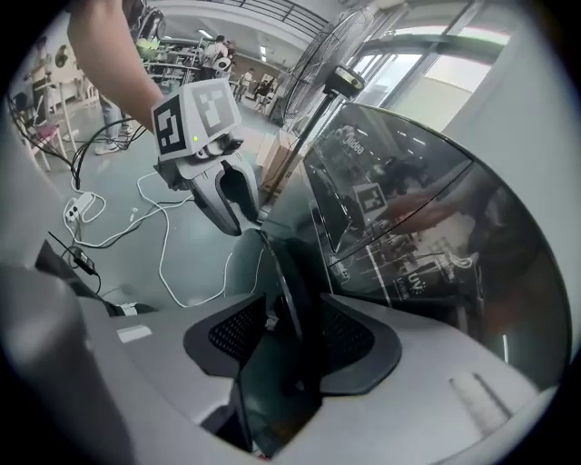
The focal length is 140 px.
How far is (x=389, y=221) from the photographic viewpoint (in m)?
0.081

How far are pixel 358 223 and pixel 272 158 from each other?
3.617 ft

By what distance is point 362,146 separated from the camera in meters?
0.115

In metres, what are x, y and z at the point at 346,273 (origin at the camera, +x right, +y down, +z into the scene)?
(0.048, 0.041, 0.113)

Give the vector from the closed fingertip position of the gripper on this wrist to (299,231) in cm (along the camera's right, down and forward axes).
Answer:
(1.5, -4.9, 4.9)

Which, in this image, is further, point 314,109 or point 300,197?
point 314,109

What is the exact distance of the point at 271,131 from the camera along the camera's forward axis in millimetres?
2525

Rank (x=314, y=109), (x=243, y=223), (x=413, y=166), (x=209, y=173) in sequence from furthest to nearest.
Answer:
(x=314, y=109), (x=243, y=223), (x=209, y=173), (x=413, y=166)

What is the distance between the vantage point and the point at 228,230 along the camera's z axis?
17.5cm

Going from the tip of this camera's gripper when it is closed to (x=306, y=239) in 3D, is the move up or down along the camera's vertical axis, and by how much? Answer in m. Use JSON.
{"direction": "up", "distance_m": 0.040}

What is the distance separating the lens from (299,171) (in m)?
0.201

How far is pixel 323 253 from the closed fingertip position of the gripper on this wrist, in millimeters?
49

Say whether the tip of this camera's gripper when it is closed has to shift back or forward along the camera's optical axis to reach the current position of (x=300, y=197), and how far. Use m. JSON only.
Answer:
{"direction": "forward", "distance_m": 0.064}

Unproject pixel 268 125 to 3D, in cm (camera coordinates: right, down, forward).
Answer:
(-53.4, -230.0, 267.6)

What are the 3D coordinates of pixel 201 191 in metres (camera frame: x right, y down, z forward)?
(-0.102, -0.041, 0.136)

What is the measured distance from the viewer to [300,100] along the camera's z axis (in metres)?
2.252

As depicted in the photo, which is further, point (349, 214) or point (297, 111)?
point (297, 111)

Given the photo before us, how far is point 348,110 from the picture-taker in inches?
5.87

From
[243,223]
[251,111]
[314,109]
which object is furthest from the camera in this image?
[251,111]

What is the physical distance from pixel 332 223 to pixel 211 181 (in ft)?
0.475

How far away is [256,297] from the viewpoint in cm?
8.6

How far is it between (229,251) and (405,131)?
873 mm

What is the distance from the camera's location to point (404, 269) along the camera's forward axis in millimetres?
65

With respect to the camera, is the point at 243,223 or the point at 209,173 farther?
the point at 243,223

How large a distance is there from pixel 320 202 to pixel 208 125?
0.460 ft

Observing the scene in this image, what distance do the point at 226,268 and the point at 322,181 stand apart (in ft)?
2.437

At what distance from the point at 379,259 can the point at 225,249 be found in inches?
32.92
